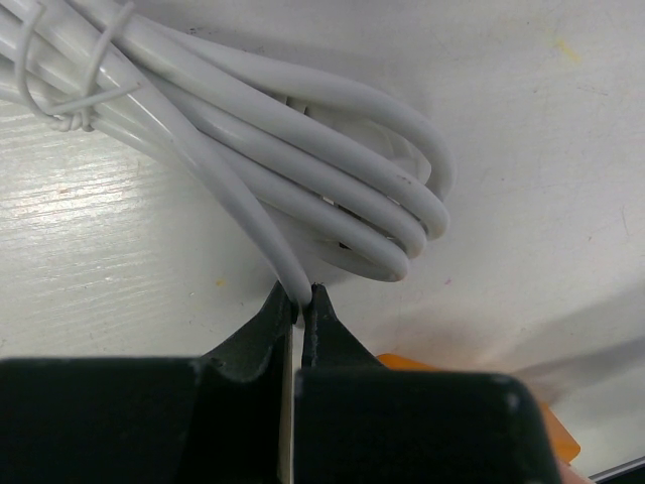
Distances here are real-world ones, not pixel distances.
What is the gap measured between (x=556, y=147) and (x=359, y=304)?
99 mm

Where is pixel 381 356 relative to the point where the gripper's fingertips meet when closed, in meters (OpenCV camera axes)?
(0.035, 0.035, 0.038)

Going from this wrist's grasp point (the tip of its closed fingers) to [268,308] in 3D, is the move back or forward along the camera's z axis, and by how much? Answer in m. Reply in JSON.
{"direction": "back", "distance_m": 0.035}

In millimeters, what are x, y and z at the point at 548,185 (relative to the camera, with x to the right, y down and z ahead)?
(93, -24, 160)

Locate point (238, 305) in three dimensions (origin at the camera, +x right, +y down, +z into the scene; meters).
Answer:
(-0.031, 0.023, 0.150)

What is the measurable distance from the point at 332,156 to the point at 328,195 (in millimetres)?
11

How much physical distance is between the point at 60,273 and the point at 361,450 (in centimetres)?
12.9

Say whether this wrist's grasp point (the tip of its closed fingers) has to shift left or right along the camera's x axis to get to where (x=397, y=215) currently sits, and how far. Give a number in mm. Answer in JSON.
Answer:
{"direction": "right", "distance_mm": 29}

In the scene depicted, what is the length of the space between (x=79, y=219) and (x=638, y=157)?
0.214 meters

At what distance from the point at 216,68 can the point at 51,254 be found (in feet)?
0.258

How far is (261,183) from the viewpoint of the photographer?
0.351 ft

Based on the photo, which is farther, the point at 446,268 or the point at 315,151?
the point at 446,268

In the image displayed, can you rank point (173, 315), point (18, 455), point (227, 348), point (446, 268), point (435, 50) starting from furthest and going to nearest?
point (446, 268), point (173, 315), point (435, 50), point (227, 348), point (18, 455)

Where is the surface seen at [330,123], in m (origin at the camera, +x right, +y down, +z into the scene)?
(0.003, -0.036, 0.118)

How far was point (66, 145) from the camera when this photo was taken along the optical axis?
10.6 centimetres

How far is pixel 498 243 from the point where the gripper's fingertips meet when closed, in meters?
0.087

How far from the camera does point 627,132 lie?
0.156 metres

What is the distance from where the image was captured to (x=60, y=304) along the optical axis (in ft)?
0.429

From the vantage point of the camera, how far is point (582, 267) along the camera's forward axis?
19.4 cm

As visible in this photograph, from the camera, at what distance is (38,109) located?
0.307ft

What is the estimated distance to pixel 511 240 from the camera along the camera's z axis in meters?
0.170

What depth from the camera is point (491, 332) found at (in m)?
0.201

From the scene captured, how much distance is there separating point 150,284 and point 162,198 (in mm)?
33

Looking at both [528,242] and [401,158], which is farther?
[528,242]

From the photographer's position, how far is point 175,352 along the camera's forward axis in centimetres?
15.4

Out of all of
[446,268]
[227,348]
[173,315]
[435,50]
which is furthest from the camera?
[446,268]
